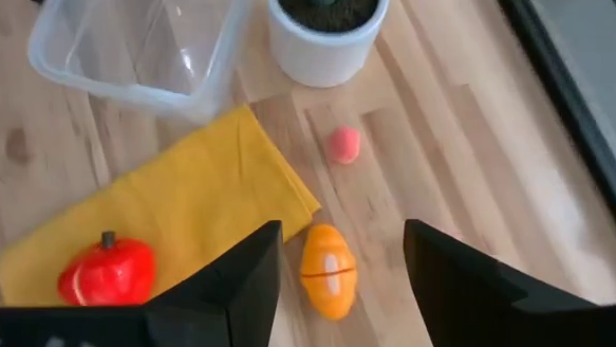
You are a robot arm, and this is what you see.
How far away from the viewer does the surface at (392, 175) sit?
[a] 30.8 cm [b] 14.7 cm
[a]
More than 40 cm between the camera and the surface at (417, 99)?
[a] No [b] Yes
[a]
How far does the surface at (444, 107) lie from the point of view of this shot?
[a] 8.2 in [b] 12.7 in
[b]
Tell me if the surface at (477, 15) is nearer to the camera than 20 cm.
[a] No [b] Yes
[a]
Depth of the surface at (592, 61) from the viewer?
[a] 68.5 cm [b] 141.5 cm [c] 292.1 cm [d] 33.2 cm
[d]
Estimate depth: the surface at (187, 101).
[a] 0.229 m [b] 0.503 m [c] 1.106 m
[a]
